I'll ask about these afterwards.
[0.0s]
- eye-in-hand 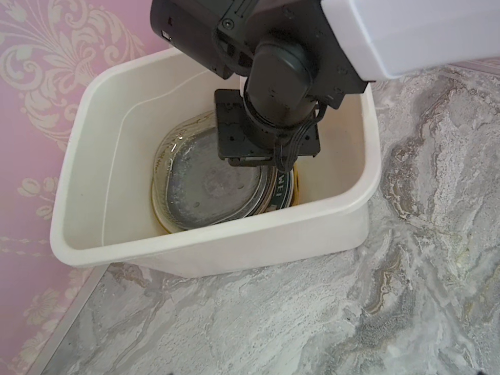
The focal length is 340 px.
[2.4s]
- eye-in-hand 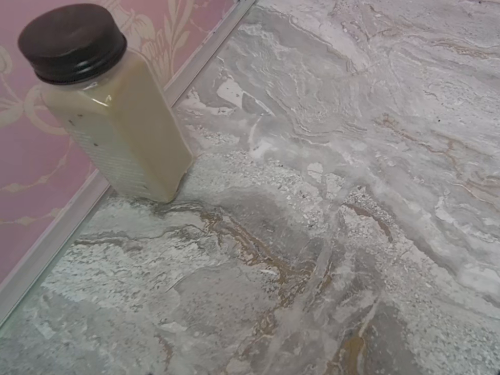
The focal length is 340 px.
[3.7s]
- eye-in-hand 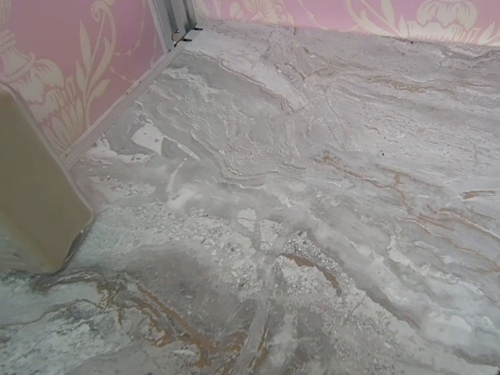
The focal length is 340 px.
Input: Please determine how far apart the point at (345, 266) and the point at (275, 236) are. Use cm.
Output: ~4.4 centimeters
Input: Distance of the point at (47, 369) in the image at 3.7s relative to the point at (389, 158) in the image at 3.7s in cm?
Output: ~21.7 centimeters
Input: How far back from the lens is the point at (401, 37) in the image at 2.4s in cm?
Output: ~31.1 centimeters
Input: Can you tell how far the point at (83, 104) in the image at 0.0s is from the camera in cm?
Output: ~45.5 centimeters
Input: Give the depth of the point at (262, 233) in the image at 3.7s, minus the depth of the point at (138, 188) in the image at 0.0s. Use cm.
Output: -29.1 centimeters
